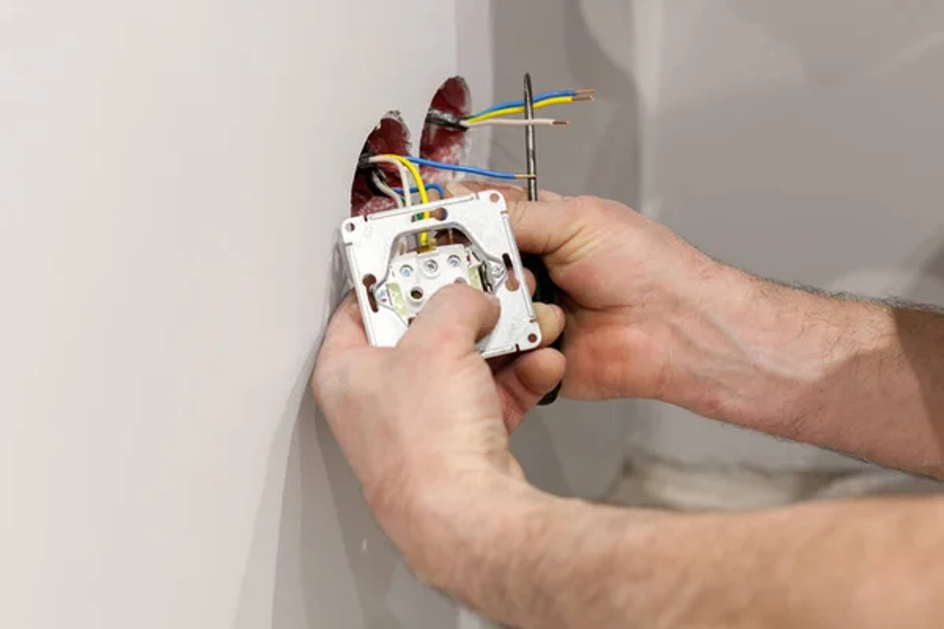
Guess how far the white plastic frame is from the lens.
20.5 in
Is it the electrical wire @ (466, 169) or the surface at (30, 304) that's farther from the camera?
the electrical wire @ (466, 169)
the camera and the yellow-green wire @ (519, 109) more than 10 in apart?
yes
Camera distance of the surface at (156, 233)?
16.5 in
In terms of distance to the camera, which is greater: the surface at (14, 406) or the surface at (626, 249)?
the surface at (626, 249)
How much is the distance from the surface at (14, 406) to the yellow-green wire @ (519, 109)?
11.0 in
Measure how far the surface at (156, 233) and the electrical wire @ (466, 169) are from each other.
6.8 in
